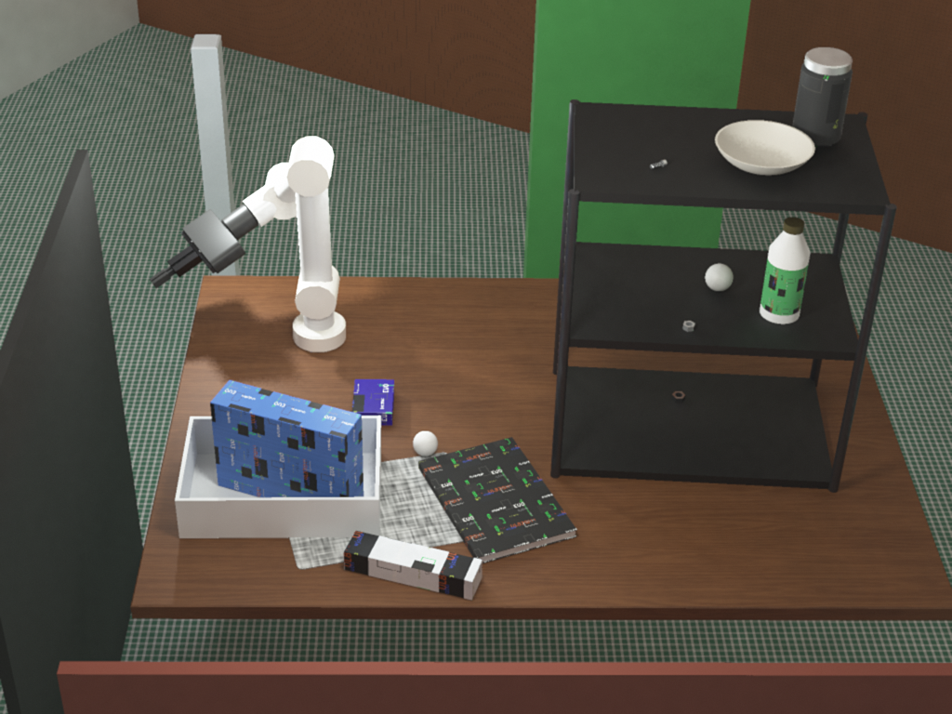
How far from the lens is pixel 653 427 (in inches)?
102.40

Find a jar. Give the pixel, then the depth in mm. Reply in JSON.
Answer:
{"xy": [823, 95], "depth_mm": 2279}

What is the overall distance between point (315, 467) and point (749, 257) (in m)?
0.777

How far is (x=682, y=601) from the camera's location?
2299 millimetres

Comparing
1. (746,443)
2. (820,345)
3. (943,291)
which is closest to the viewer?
(820,345)

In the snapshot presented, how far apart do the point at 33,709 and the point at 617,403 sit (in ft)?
3.452

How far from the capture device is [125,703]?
1899 millimetres

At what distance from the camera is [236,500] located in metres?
2.341

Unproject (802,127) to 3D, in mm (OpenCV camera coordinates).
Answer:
(479, -336, 2323)

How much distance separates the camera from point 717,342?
2.363 meters

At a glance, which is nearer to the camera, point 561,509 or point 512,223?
point 561,509

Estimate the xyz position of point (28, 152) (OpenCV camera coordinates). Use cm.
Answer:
(-135.2, -61.6, 478.8)

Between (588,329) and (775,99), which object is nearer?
(588,329)

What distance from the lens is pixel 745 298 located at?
245.9cm

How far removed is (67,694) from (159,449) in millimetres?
1813

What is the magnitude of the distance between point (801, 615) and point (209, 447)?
3.134ft

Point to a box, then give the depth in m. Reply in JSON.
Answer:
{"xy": [284, 445], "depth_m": 2.370}

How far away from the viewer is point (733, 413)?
2.636m

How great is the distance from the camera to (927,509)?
356.2 centimetres
